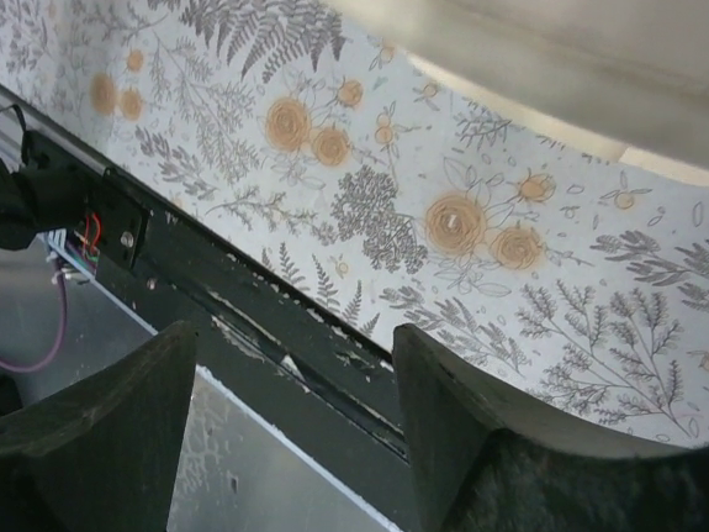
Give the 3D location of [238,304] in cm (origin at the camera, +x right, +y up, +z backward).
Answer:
(-10.3, -3.4, -46.4)

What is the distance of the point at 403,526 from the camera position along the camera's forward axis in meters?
0.43

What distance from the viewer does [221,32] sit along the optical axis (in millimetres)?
413

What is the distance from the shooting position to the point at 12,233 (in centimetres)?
43.7

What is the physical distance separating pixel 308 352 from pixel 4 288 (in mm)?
462

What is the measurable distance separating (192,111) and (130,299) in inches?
8.15

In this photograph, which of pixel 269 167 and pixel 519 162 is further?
pixel 269 167

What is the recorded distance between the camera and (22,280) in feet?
2.02

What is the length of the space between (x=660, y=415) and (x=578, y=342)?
0.06 metres

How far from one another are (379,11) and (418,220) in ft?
0.72

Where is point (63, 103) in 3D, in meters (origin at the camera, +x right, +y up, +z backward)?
(-0.299, 0.168, -0.515)

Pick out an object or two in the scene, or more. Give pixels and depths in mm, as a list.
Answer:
- black metal rail (262, 296): 448 mm

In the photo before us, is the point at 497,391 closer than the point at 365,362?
Yes

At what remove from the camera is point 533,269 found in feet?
1.14

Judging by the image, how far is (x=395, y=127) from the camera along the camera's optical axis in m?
0.37

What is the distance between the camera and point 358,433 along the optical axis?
1.407 ft

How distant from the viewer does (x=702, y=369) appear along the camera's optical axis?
317 mm

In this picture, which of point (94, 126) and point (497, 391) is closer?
point (497, 391)
